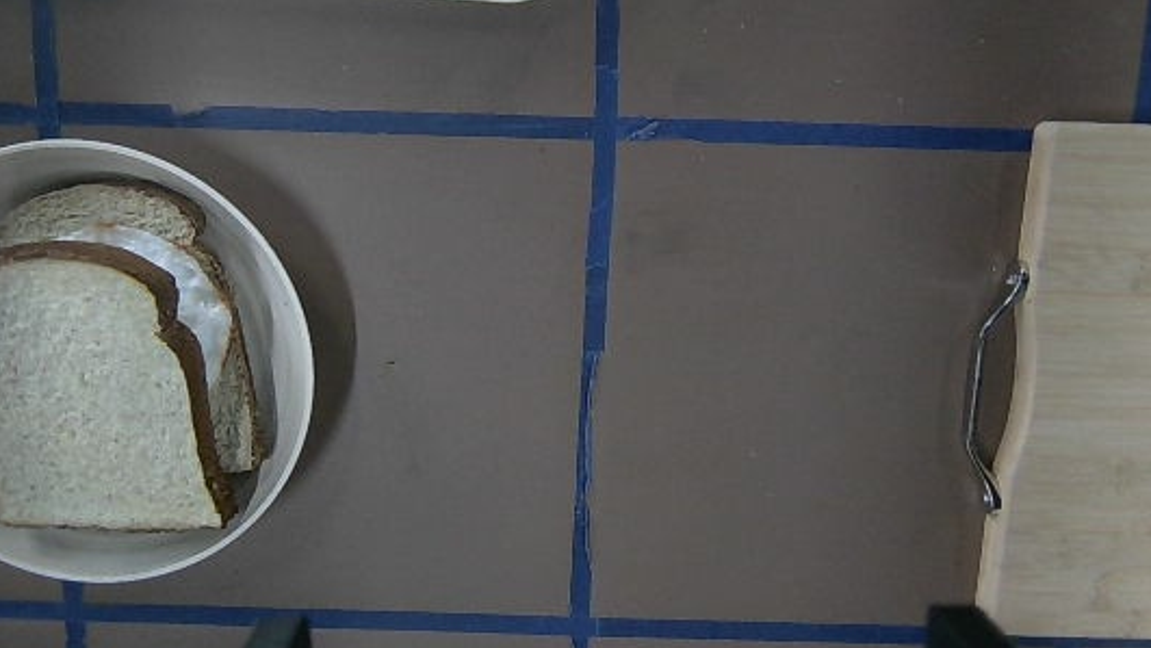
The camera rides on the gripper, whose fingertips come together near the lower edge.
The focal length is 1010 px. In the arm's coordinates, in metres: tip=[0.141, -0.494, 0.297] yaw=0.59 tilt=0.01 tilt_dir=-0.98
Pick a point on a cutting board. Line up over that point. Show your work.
Cutting board: pixel (1104, 542)
Going straight down, the gripper lands at: (565, 318)
Error right in the image ≈ 0.246 m
Error up in the image ≈ -0.109 m
Image right, in the arm's axes = (cos(yaw), sin(yaw)) = (cos(0.59), sin(0.59)) = (0.831, 0.556)
Image up, in the arm's axes = (-sin(yaw), cos(yaw)) = (-0.556, 0.831)
Move = error right × image right + error up × image up = 0.246 × (0.831, 0.556) + (-0.109) × (-0.556, 0.831) = (0.265, 0.046) m
New position = tip + move = (0.141, -0.494) + (0.265, 0.046) = (0.406, -0.448) m
Length of the move = √(0.265² + 0.046²) = 0.269 m
Already lined up (within 0.02 m)? 0.269 ≥ 0.02, so no
